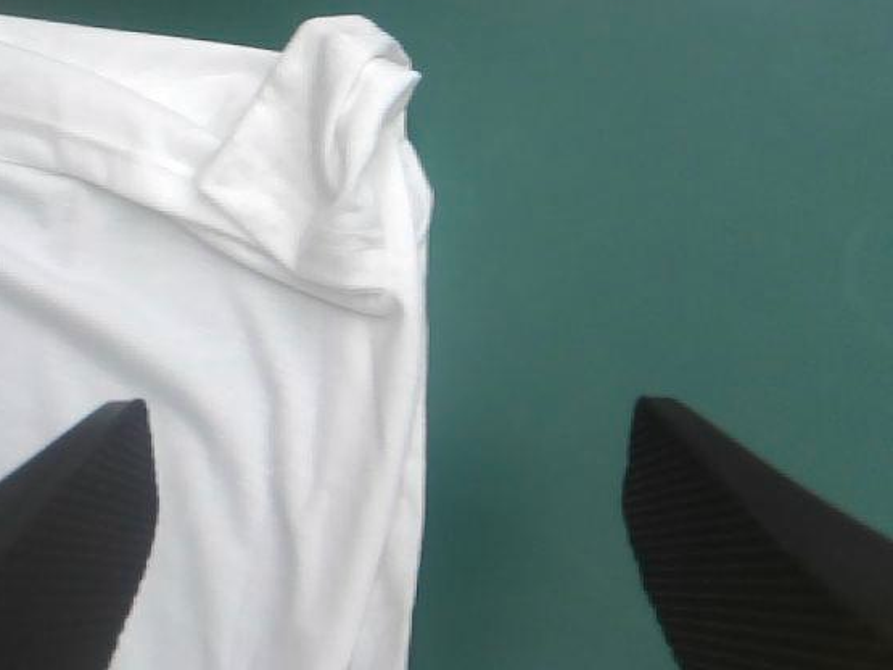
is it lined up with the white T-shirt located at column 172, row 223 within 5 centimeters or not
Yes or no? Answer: no
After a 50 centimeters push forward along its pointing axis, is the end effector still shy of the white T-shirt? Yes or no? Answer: no
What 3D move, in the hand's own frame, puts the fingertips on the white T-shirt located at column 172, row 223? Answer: left by 9.0 centimeters, then down by 3.9 centimeters, then forward by 22.2 centimeters
